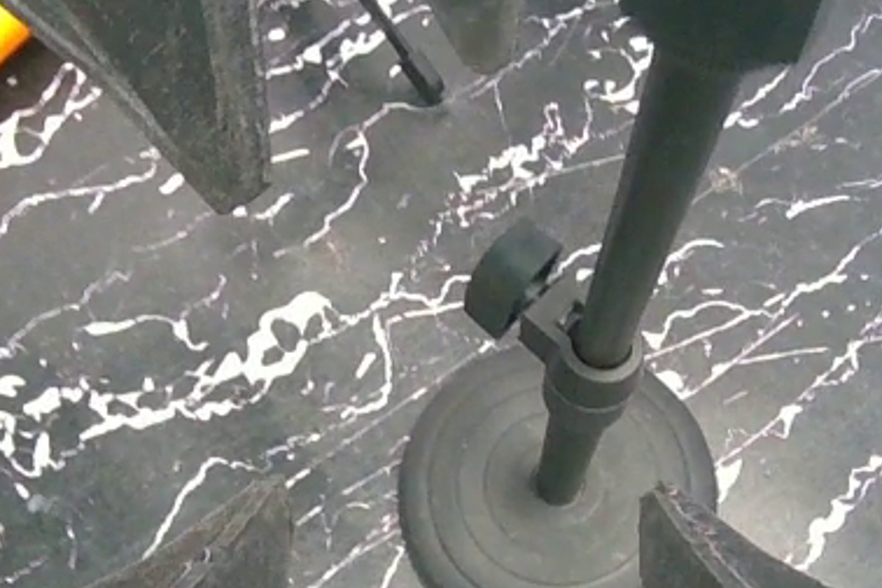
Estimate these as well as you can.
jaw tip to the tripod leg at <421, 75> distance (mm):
291
